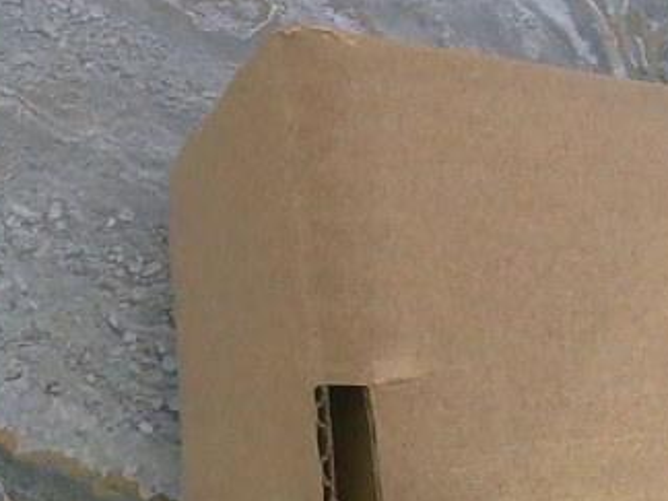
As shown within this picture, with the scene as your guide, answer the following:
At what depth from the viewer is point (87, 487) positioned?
14.7cm

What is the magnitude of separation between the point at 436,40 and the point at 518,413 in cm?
12.5

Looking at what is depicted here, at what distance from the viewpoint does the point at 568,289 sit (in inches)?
4.88

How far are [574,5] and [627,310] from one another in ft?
0.445

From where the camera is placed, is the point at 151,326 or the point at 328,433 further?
the point at 151,326

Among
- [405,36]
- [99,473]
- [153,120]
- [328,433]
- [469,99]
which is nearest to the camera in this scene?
[328,433]

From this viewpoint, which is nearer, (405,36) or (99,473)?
(99,473)

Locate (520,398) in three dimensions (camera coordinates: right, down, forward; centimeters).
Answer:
(2.7, 2.1, 11.5)

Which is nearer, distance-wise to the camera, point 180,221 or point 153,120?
point 180,221

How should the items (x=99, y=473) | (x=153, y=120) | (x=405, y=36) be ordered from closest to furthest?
(x=99, y=473), (x=153, y=120), (x=405, y=36)

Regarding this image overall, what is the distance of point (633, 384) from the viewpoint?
0.412 feet

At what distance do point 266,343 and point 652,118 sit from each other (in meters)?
0.078

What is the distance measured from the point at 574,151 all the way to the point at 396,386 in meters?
0.051

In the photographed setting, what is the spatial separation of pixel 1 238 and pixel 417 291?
0.288 ft

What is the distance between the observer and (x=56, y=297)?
0.155 metres

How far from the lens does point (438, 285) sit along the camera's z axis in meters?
0.114

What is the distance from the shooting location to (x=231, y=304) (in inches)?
4.98

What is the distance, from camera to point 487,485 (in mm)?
110

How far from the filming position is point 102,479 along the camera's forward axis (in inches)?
5.84

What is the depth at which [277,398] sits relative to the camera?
11.1 cm

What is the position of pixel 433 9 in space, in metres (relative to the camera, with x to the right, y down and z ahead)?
(0.026, -0.063, 0.215)

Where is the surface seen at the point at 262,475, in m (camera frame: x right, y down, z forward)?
(-0.010, 0.032, 0.114)
